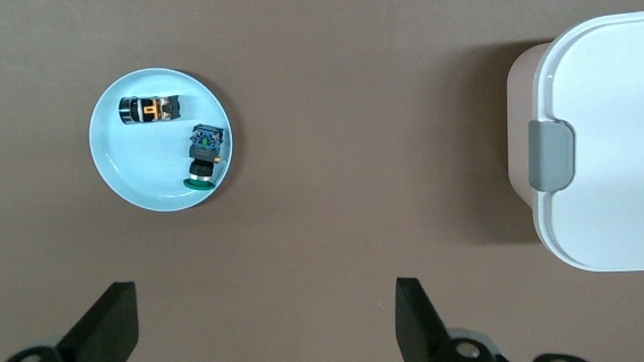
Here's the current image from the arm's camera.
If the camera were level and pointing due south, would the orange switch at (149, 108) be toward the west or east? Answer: east
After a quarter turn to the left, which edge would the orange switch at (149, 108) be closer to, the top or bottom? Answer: bottom
